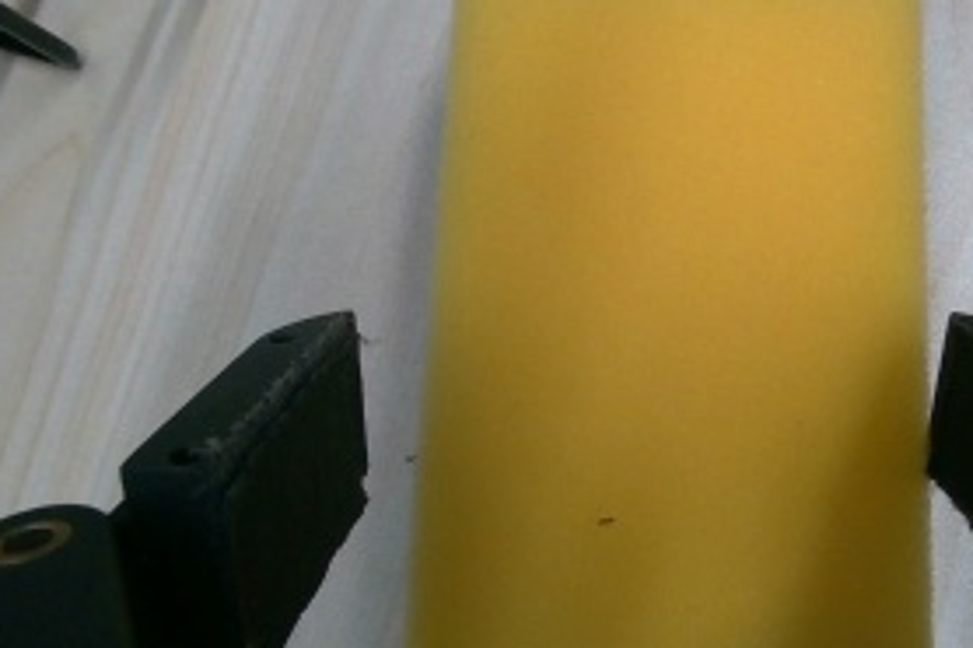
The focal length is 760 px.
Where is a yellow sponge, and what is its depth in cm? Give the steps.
Pixel: (673, 324)
Opposite edges: (432, 343), (922, 343)
Size in pixels = 922 − 432 = 490 px
Real size ≈ 6.7 cm
Depth = focal length × real size ÷ size in pixels = 760 × 6.7 ÷ 490 = 10.4 cm
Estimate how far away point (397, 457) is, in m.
0.14
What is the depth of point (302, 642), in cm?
13.5
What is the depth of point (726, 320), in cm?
10.4
